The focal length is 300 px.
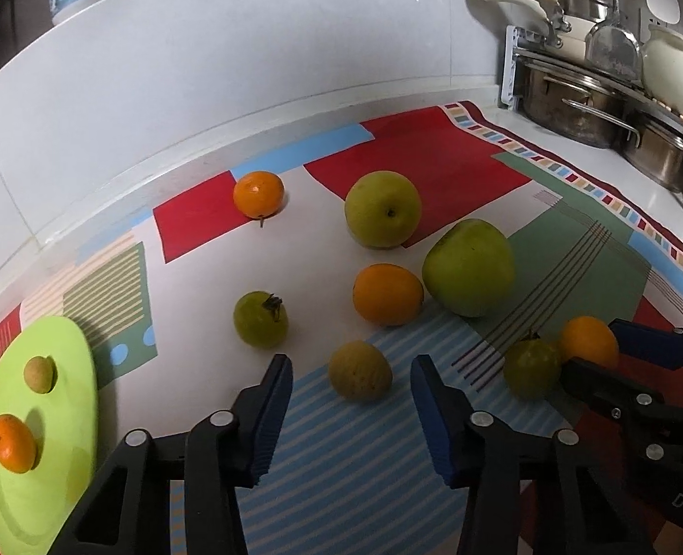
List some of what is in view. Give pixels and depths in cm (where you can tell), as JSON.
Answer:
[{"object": "white wall", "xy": [256, 73], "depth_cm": 25.4}, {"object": "lime plate", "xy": [59, 467]}, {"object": "patterned cloth", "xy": [453, 166], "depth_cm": 27.1}, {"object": "white jug", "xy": [680, 78]}, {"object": "small yellowish fruit", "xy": [360, 371], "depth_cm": 12.0}, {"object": "small green fruit", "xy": [260, 319], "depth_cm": 14.3}]

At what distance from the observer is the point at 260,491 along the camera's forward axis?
104mm

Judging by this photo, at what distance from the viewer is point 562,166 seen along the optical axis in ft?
0.906

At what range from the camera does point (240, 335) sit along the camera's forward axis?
14.6cm

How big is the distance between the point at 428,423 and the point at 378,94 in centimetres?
37.5

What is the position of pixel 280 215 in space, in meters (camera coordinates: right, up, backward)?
(-0.050, 0.051, -0.242)

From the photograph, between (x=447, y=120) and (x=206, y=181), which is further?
(x=447, y=120)

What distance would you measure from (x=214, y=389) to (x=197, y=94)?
0.883 ft

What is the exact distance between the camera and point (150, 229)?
0.243 metres

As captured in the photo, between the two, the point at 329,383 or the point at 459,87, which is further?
the point at 459,87

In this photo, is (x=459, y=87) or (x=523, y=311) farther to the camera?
(x=459, y=87)

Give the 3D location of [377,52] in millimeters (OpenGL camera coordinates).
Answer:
(43, 284, -302)

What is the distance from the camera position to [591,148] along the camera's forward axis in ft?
1.095

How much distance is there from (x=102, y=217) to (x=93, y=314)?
110 millimetres

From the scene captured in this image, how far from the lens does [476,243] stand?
13.1cm

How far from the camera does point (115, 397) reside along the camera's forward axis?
5.39 inches

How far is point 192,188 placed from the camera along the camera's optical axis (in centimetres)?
26.7

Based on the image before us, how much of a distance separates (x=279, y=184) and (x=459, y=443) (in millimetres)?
215
